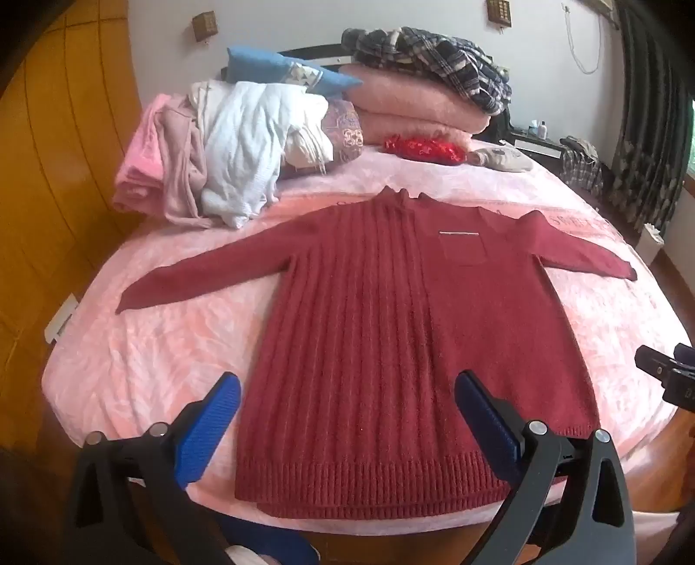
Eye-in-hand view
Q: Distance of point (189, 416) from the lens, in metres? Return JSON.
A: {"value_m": 0.073}
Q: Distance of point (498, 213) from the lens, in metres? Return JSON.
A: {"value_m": 0.556}
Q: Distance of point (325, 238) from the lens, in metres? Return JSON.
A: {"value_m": 0.490}
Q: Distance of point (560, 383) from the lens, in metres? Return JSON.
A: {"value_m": 0.251}
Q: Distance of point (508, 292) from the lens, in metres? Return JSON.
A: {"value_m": 0.372}
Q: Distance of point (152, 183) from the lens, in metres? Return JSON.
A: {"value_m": 0.527}
